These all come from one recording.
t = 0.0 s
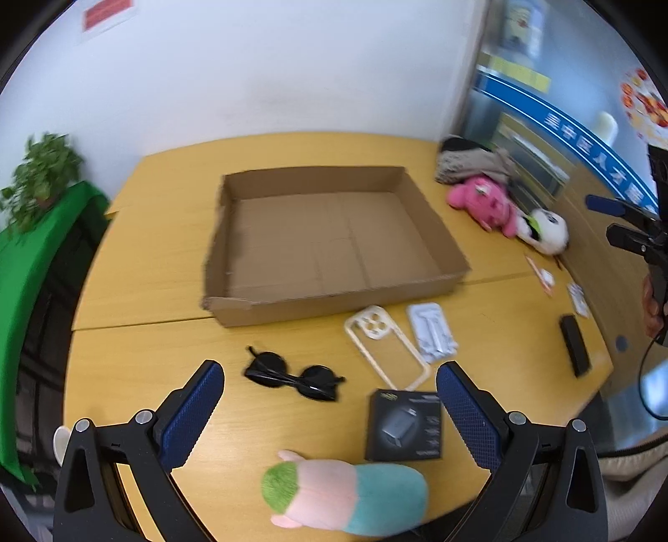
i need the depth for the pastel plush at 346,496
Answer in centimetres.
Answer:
18.4 centimeters.
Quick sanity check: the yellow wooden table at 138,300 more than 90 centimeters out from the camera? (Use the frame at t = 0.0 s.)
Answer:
Nope.
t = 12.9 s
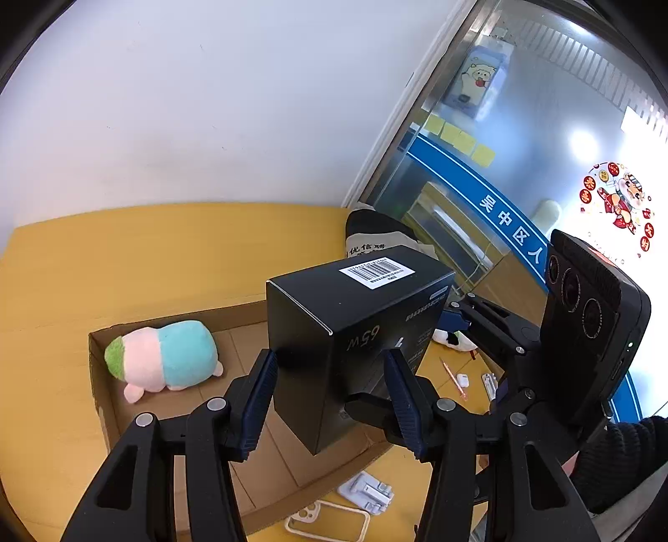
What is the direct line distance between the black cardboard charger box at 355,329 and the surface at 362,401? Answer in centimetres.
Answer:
4.0 centimeters.
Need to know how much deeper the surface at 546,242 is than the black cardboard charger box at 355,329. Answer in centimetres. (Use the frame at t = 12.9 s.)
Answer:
47.3 centimeters.
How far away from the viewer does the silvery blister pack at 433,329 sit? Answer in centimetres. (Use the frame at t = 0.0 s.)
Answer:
40.3 centimeters.
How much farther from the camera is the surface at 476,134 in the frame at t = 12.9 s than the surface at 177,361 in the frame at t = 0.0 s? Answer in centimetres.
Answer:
33.1 centimeters.
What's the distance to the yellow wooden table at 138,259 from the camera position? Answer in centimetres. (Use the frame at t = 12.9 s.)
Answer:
47.8 centimeters.
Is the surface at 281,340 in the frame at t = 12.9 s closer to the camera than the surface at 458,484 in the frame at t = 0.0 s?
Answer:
Yep.
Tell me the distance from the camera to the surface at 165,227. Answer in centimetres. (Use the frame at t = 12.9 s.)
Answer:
57.3 centimeters.
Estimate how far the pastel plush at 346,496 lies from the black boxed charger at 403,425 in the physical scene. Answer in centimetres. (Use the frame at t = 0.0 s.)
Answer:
12.6 centimeters.
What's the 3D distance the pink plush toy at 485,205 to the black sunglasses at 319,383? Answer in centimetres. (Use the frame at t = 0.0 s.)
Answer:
59.9 centimeters.
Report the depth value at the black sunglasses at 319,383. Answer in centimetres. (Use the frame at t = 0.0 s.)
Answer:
34.3 centimeters.
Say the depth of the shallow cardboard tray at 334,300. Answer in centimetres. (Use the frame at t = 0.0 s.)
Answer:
37.0 centimeters.
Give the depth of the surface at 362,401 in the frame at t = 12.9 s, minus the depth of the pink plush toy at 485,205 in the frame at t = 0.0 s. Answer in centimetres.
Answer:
-46.2 centimeters.
